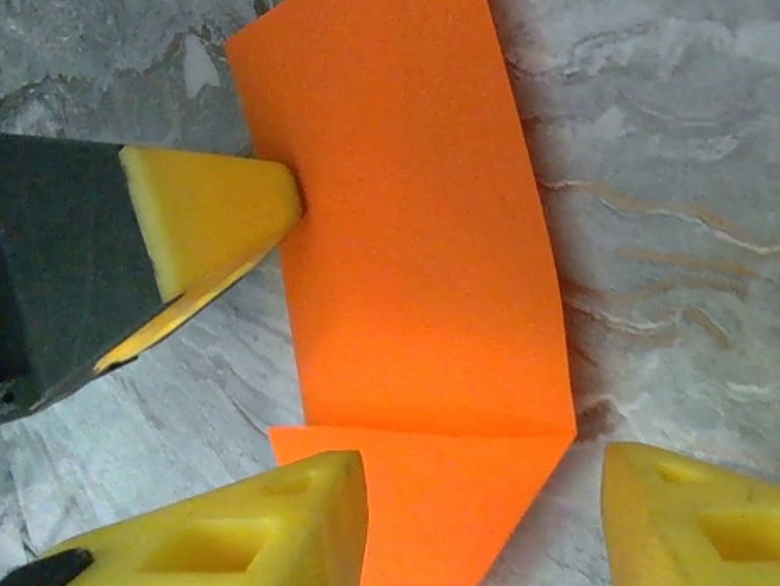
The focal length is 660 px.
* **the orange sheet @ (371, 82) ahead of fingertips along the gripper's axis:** 69 mm
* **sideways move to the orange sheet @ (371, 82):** left: 23 mm
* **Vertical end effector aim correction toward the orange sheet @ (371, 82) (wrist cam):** up
